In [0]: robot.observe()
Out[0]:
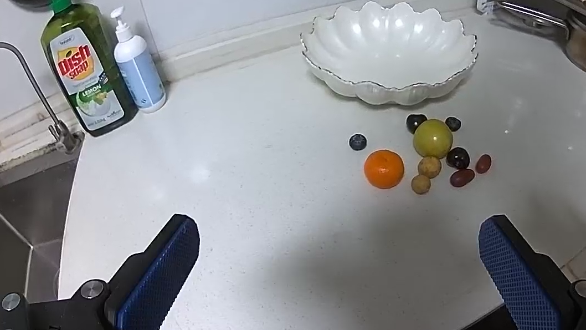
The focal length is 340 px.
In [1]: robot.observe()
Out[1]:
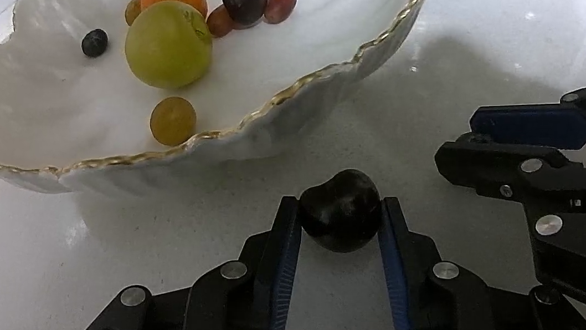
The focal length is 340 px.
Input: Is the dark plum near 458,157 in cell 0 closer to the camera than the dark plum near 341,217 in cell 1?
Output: no
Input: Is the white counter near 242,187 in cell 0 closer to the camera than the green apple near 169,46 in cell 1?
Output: no
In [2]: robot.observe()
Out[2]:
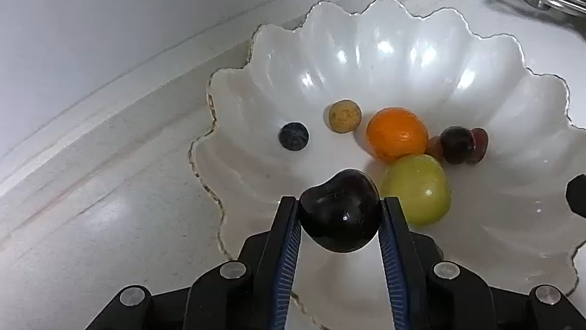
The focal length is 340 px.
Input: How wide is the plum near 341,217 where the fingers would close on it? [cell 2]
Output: around 2.8 cm
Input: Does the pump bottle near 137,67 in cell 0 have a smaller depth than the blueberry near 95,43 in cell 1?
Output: no
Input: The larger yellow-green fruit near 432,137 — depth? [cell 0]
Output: around 39.5 cm
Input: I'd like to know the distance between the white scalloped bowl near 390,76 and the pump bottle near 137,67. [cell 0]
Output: around 41.5 cm
